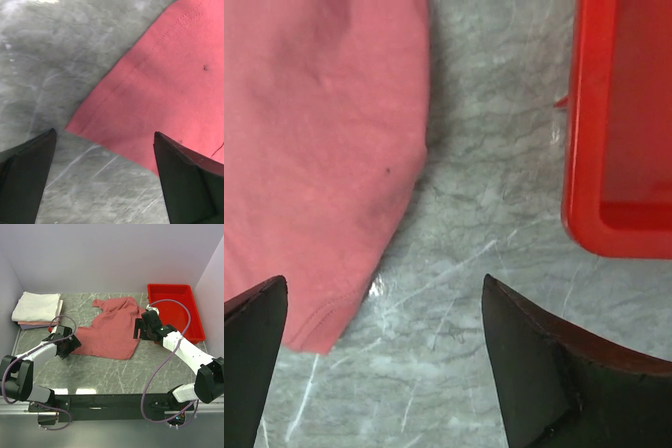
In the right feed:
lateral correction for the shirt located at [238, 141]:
left
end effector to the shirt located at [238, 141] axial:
0.138 meters
